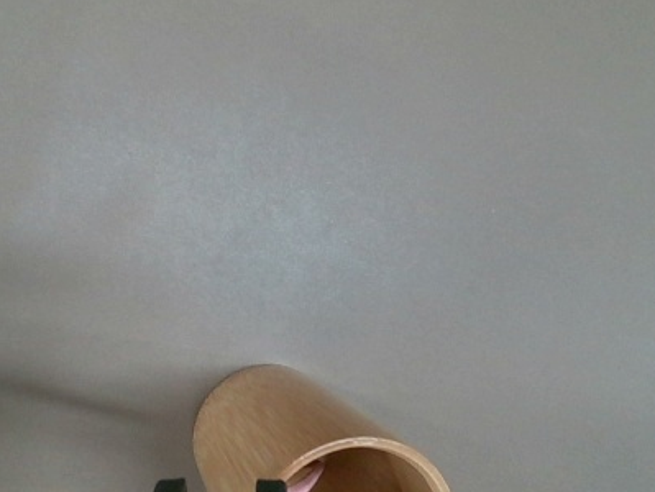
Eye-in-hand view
Estimate the distance that separates the spot at pixel <204, 182> and the orange-brown cylindrical holder at <274, 432>. Give it in centimetres. A rough figure will do. Answer in JSON.
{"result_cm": 13}

Would the spot at pixel <289, 110> be more than 50 cm from the camera in this shot? Answer in JSON.
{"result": false}

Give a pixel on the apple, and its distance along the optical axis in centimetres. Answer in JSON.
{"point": null, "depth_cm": null}

